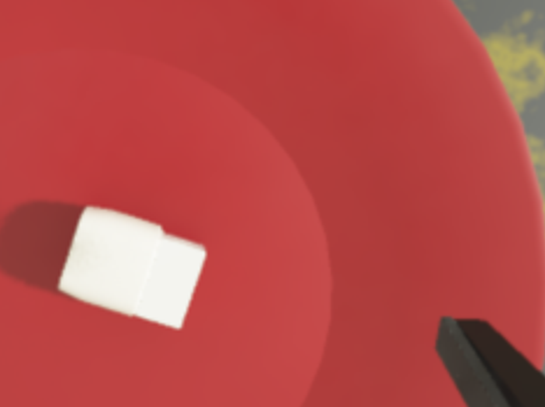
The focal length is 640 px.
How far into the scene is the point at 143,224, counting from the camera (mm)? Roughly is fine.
149 mm

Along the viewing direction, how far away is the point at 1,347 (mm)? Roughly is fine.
157 mm

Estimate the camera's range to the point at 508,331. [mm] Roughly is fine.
163 mm

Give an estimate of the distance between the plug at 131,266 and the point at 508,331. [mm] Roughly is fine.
93 mm

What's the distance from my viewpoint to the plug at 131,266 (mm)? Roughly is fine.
145 mm

